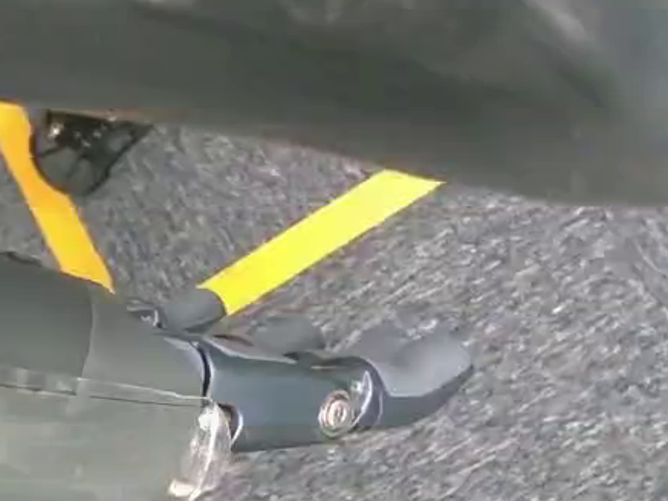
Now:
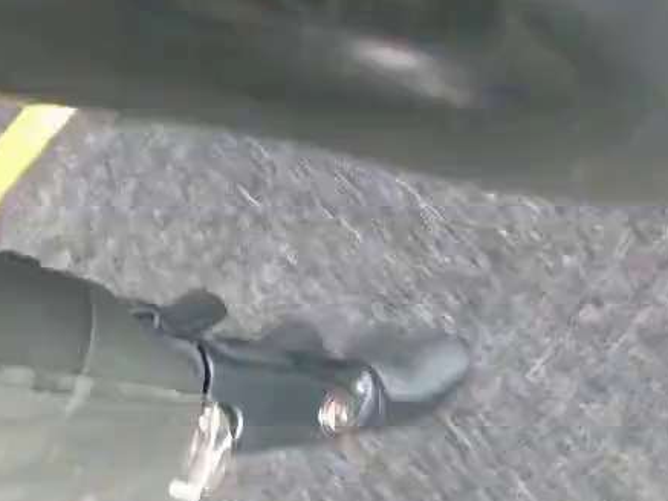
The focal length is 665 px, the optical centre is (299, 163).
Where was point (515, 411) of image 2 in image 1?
[530, 393]
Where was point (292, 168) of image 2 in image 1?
[263, 205]
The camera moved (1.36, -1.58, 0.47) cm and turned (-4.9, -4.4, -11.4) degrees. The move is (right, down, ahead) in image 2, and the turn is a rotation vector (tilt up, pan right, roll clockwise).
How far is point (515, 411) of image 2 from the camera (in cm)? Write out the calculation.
Same point in image 1: (530, 393)
Lens distortion: small
Without the rotation = (530, 393) rotated by (4.9, 4.4, 11.4) degrees = (536, 382)
Parallax in y = 382 - 411 = -29 px
Pixels from centre = 382 - 163 = 219 px
Depth = (focal length · move down - pixels from centre · move ahead) / parallax = (665 · (-1.58) - 219 · 0.47) / (-29) = (-1050.7 - 102.93) / (-29) = -1153.63 / (-29) = 39.8 cm
